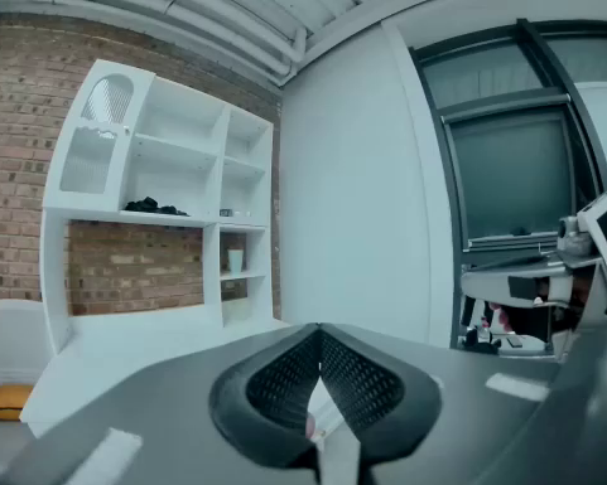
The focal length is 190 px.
**Which is further off, the point at (345,170) or the point at (285,251)?
A) the point at (285,251)
B) the point at (345,170)**
A

**Check which of the point at (348,102) and the point at (328,344) is farther from the camera.
A) the point at (348,102)
B) the point at (328,344)**
A

**Compared with the point at (487,192), is the point at (316,63) closer to the camera?
A) No
B) Yes**
A

**Please estimate how far the point at (179,242) lies from the point at (348,102).
A) 262.4 cm
B) 505.5 cm
C) 136.2 cm
D) 70.7 cm**
C

**how far away is the point at (179,242) from the camera in this shot
A) 99.6 cm
B) 195.6 cm
C) 25.8 cm
D) 50.7 cm**
A

